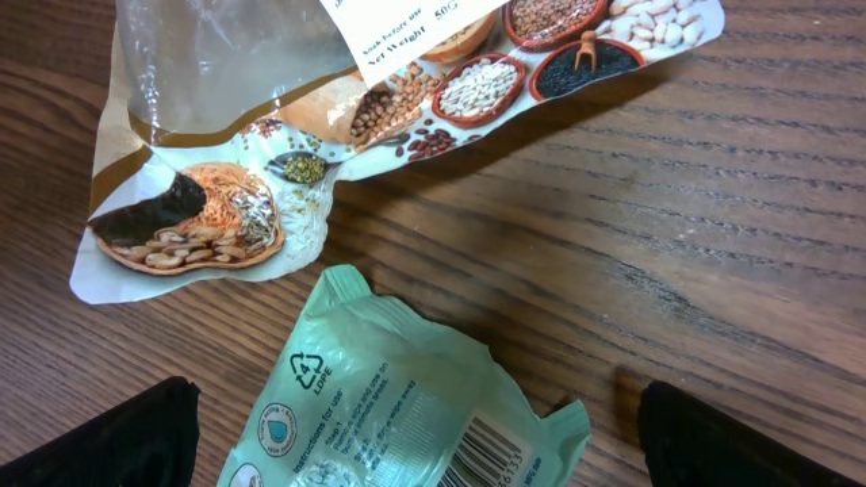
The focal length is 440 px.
Seen from the camera, the pale green packet located at (394, 407) lies at a depth of 0.104m.
Centering the claw on the pale green packet located at (394, 407) means moving it 0.008m left and 0.008m down.
